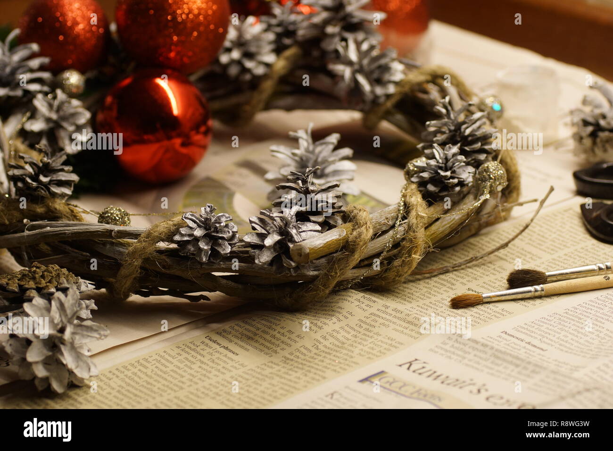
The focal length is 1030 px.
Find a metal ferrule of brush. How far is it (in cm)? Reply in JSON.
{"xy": [515, 294], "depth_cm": 44.3}
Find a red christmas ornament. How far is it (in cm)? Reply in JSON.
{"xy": [157, 124], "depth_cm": 50.4}
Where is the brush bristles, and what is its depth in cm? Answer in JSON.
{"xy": [526, 278], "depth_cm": 44.8}
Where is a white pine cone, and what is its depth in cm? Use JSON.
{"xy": [316, 159], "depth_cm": 49.4}
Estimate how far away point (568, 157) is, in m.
0.567
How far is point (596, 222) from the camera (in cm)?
48.9
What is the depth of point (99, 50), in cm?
54.2
